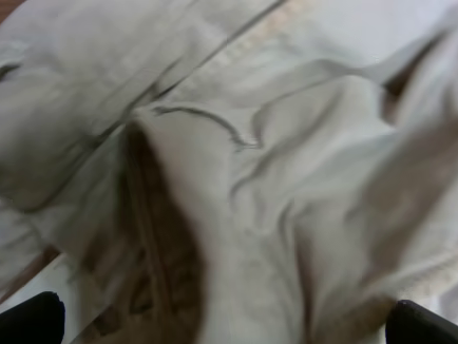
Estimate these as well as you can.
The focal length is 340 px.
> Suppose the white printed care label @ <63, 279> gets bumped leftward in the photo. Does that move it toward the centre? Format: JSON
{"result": "no"}
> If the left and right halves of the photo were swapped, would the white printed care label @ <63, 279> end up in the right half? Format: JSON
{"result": "yes"}
